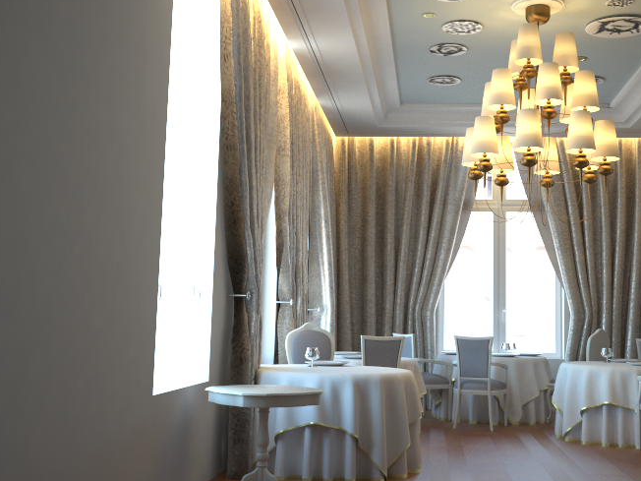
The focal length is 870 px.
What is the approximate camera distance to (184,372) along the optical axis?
6.80 metres

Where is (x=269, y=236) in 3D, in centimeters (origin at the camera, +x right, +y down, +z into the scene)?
(-56, -5, 972)

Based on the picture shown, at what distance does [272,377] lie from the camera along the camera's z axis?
23.4ft

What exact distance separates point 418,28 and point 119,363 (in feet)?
18.2

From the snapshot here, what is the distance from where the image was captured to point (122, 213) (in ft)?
15.8

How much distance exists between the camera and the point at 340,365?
8.03m

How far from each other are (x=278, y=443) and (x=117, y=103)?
3341mm

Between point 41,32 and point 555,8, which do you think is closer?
point 41,32

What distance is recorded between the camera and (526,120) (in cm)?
749

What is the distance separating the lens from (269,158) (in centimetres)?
843

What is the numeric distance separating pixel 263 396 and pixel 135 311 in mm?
1181

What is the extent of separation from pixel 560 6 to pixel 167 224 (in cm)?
428

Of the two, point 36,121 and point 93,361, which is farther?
point 93,361

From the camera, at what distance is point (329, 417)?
22.7 ft

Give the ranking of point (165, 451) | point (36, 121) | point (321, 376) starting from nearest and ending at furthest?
point (36, 121), point (165, 451), point (321, 376)

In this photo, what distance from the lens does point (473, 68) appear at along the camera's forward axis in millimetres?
10423

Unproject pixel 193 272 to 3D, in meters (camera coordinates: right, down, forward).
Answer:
(-0.99, 0.25, 6.87)

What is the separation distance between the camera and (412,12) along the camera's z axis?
28.2 ft

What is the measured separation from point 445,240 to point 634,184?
2987mm

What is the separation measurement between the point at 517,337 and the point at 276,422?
43.8 ft

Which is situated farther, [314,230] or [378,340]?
[314,230]

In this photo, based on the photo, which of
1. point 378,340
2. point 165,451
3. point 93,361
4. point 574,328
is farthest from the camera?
point 574,328

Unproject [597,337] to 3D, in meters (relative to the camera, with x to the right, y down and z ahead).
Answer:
(3.52, 1.24, 11.01)
